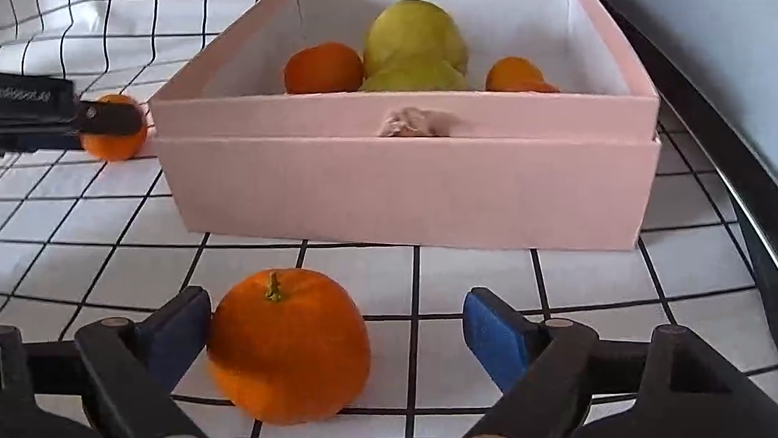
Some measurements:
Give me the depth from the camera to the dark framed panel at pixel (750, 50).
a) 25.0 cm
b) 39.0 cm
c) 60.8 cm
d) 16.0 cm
d
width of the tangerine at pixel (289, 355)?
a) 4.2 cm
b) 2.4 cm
a
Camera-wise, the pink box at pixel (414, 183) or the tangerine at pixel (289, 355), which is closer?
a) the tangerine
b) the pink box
a
